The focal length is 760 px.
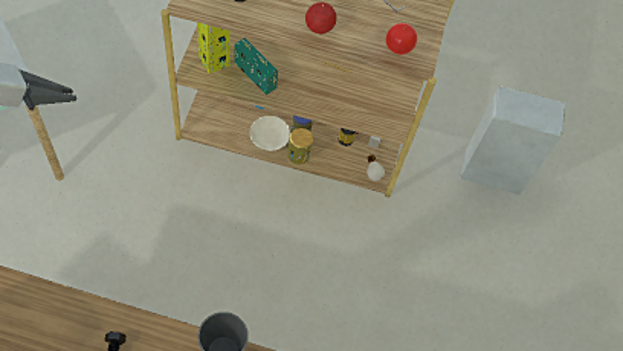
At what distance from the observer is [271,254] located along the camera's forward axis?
231.1cm

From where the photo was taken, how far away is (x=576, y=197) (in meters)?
2.510

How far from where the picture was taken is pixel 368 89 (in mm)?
2261

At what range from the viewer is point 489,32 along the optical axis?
9.240 ft

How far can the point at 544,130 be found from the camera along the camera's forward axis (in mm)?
2186
